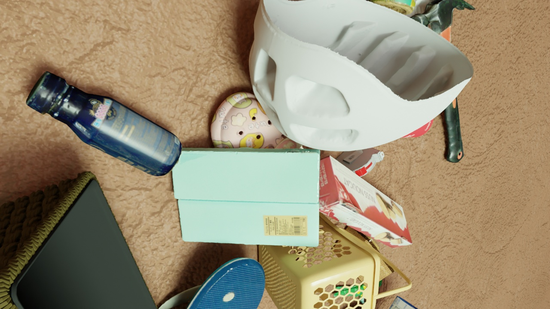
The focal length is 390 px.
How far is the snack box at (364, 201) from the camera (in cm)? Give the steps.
Edges: (319, 177), (411, 243)
Real span ≈ 17.7 cm
Apparent span = √((411 − 319)² + (243 − 177)²) = 113 px
Depth = focal length × real span / apparent span = 390 × 17.7 / 113 = 61.1 cm
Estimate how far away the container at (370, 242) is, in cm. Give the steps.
Edges: (339, 223), (382, 283)
Real span ≈ 13.1 cm
Apparent span = √((382 − 339)² + (283 − 223)²) = 74 px
Depth = focal length × real span / apparent span = 390 × 13.1 / 74 = 69.0 cm
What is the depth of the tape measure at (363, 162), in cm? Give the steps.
Edges: (336, 159), (383, 159)
Real span ≈ 7.6 cm
Apparent span = 383 − 336 = 47 px
Depth = focal length × real span / apparent span = 390 × 7.6 / 47 = 63.1 cm
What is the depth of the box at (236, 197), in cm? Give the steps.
Edges: (173, 193), (319, 196)
Real span ≈ 18.6 cm
Apparent span = √((319 − 173)² + (196 − 193)²) = 146 px
Depth = focal length × real span / apparent span = 390 × 18.6 / 146 = 49.7 cm
